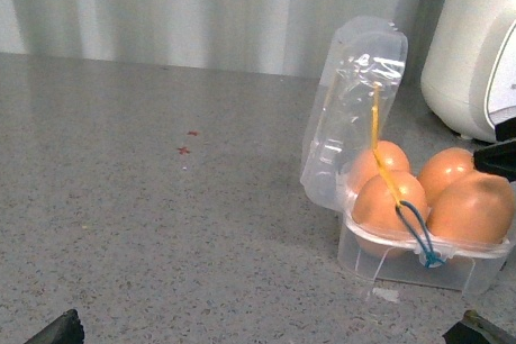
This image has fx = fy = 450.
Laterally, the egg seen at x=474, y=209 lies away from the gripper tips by 13.1 cm right.
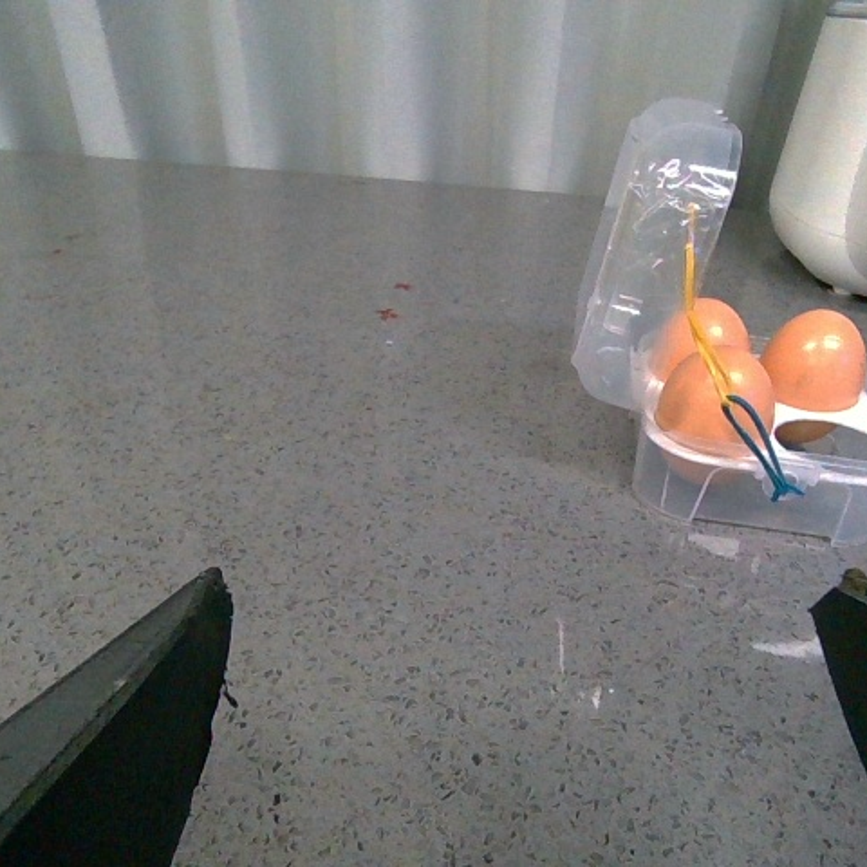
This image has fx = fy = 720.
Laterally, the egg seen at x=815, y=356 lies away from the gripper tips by 13.5 cm right.
